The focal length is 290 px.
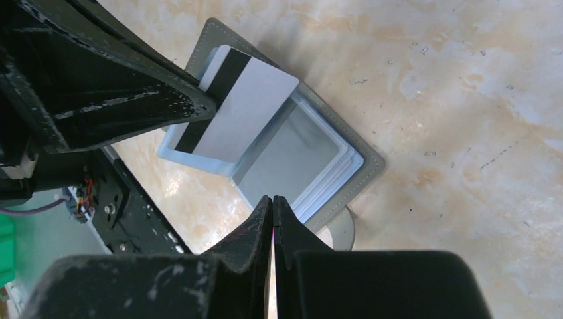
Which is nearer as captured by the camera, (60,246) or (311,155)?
(311,155)

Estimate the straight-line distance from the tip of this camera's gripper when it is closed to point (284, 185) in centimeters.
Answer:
5.9

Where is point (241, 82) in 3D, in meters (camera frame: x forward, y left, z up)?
(0.167, 0.024, 0.046)

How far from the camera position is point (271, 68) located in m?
0.17

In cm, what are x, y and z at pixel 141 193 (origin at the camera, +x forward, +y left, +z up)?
(33.5, 16.4, -3.8)

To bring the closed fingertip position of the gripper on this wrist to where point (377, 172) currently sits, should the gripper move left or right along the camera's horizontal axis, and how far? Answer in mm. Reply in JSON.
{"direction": "right", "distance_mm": 65}

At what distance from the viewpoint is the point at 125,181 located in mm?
348

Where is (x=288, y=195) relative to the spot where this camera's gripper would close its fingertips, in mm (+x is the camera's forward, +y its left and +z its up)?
(58, -9, -4)

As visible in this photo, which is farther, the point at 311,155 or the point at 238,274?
the point at 311,155

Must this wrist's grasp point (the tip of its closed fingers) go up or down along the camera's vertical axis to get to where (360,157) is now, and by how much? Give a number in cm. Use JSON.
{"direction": "up", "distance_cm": 2.3}

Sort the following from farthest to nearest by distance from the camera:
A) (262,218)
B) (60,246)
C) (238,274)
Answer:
(60,246) → (262,218) → (238,274)

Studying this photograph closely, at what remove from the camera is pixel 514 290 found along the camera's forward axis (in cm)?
15.3

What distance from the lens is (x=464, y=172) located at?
0.16 m

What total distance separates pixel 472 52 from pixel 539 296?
0.434 feet

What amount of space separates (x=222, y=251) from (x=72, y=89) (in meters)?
0.12

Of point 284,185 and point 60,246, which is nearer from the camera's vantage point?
point 284,185

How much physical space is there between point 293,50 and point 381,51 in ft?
0.21

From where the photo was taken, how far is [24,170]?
127 mm

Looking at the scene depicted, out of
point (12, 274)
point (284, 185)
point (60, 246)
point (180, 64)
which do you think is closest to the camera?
point (284, 185)

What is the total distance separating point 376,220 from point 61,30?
0.19 meters

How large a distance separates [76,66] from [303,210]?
153 mm

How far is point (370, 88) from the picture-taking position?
181mm

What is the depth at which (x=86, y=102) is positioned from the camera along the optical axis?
13.8cm

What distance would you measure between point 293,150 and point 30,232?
2.005ft

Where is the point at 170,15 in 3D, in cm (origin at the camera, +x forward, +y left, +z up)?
(27.0, 10.5, 13.8)

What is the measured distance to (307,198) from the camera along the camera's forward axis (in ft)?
0.66

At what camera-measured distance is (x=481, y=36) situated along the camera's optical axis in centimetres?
14.8
